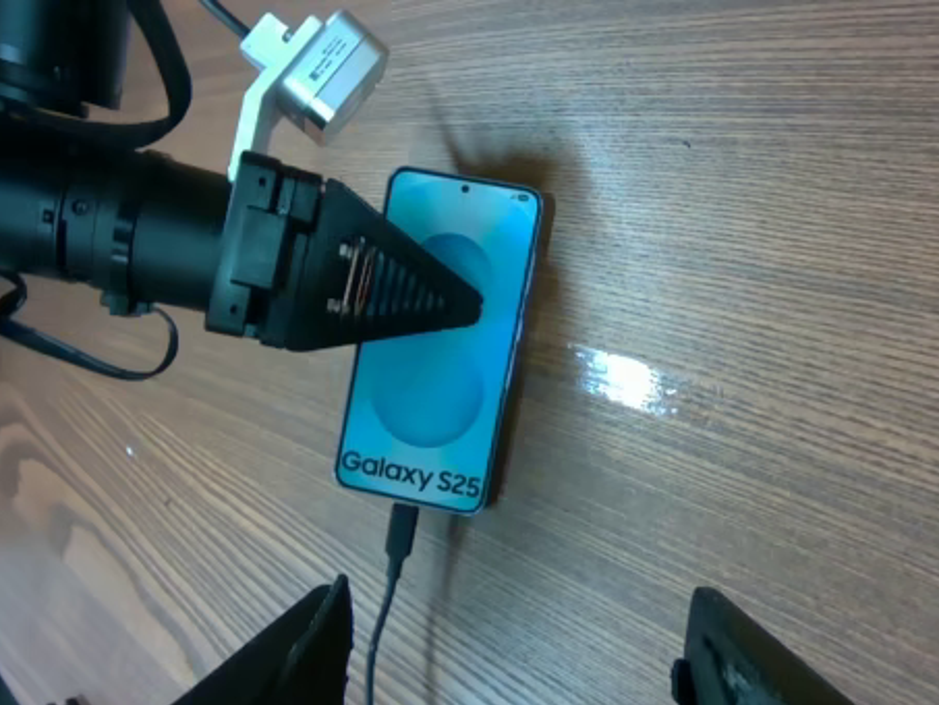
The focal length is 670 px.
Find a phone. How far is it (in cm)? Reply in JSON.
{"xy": [430, 382], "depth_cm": 29.4}
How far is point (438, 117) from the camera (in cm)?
34.2
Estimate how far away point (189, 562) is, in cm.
43.7
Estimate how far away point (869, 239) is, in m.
0.22
